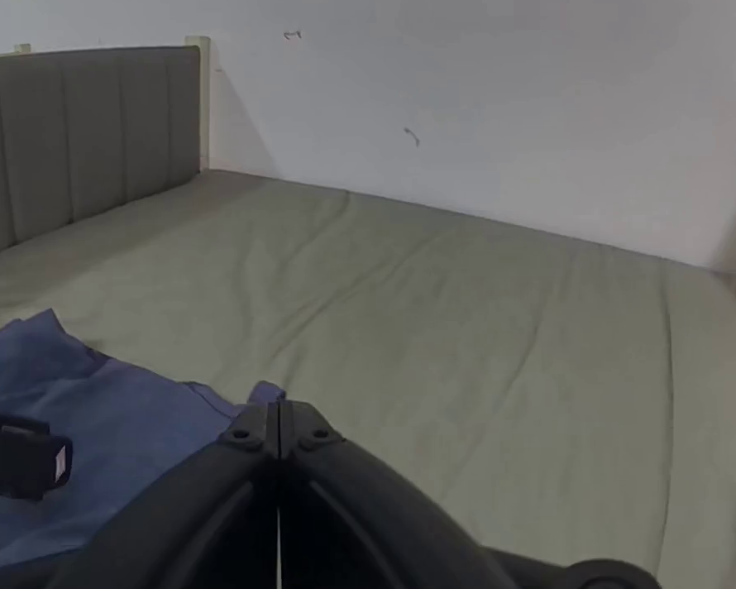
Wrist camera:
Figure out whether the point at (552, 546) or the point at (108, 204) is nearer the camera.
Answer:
point at (552, 546)
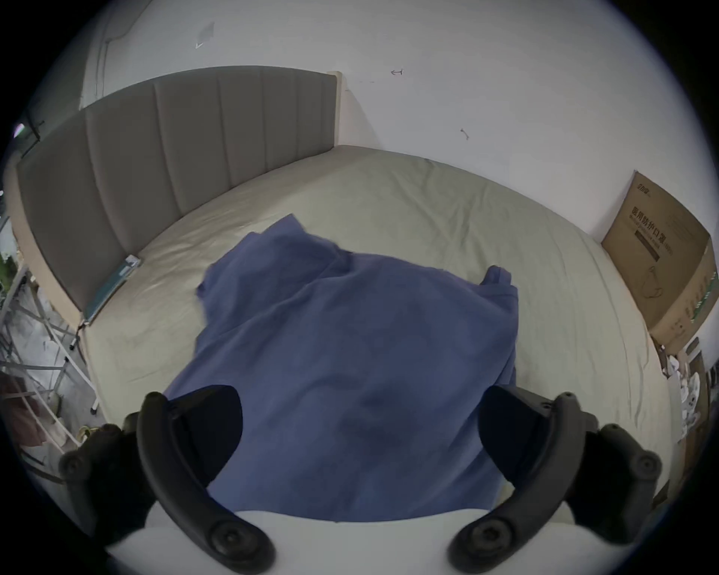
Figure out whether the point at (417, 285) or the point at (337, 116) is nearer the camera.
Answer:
point at (417, 285)
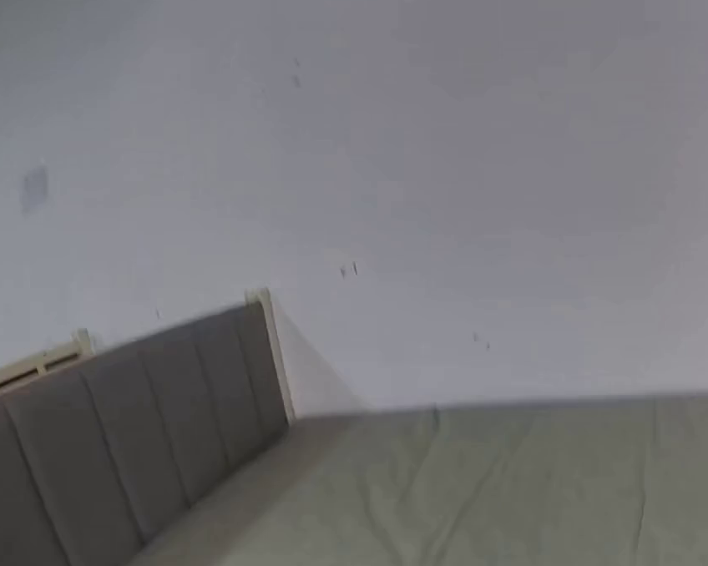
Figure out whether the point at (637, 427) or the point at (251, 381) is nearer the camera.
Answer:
point at (637, 427)
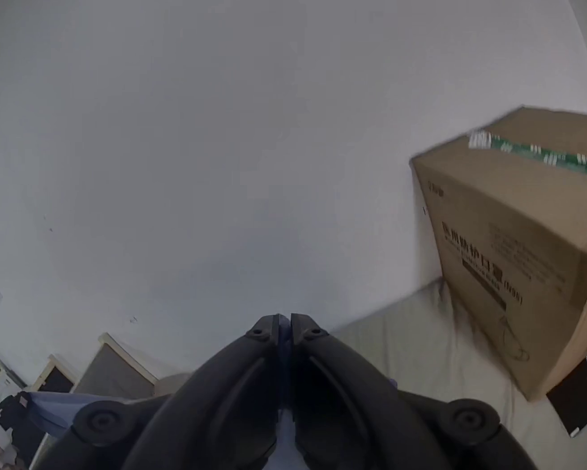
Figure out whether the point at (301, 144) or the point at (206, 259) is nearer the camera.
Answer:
point at (301, 144)
